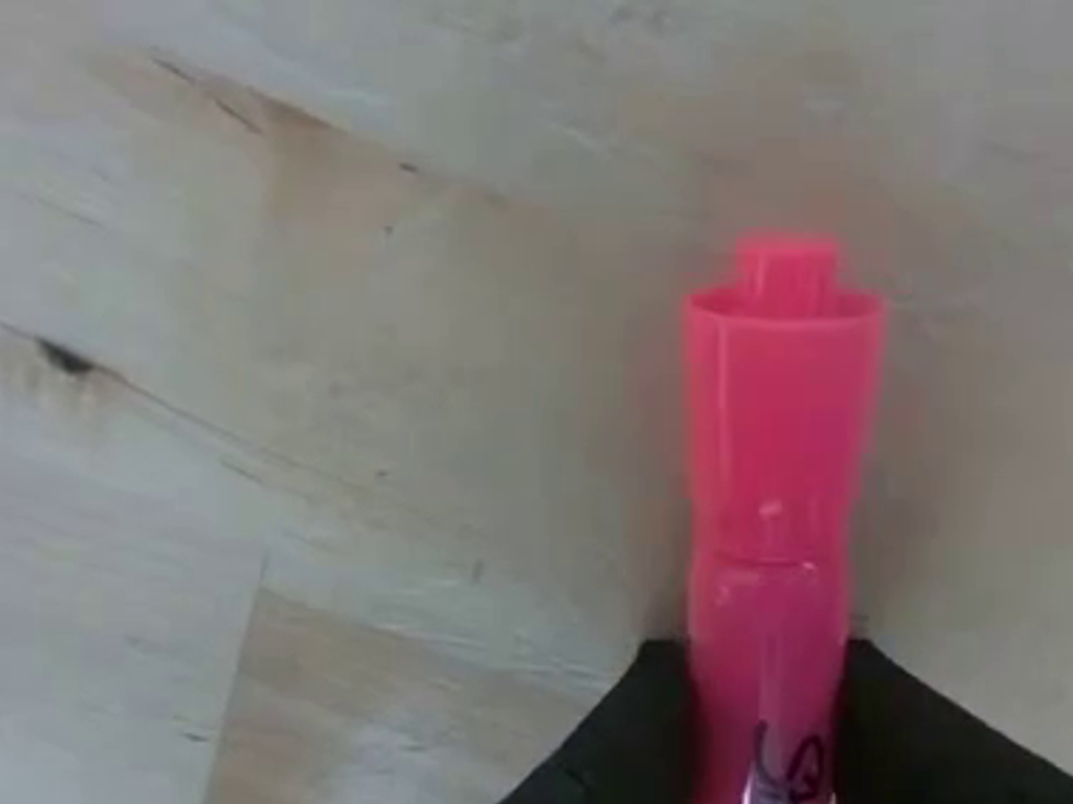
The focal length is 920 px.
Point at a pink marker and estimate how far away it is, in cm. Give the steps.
Location: (771, 539)
Edges: (685, 626), (846, 627)
Size in the image = √((846 − 685)² + (627 − 626)²) = 161 px
Real size ≈ 1.6 cm
Distance from the camera = focal length × real size ÷ size in the image = 920 × 1.6 ÷ 161 = 9.1 cm
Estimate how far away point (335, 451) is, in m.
0.097
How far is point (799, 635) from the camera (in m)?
0.086
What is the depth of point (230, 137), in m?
0.084
